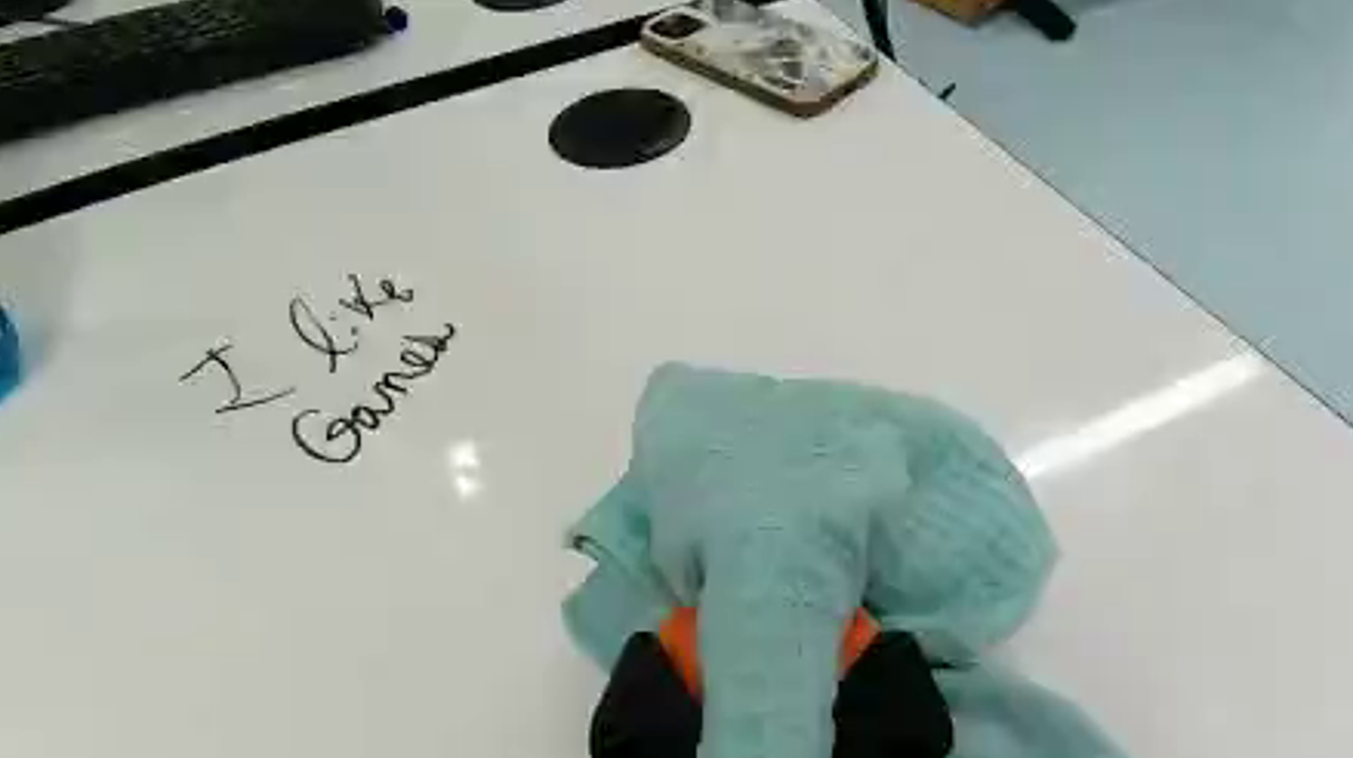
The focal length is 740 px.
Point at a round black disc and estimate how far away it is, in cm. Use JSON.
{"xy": [617, 130], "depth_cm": 45.8}
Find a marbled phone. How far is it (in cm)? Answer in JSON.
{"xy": [759, 53], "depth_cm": 48.7}
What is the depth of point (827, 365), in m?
0.343
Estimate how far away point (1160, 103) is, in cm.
183.5
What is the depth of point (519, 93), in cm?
49.1
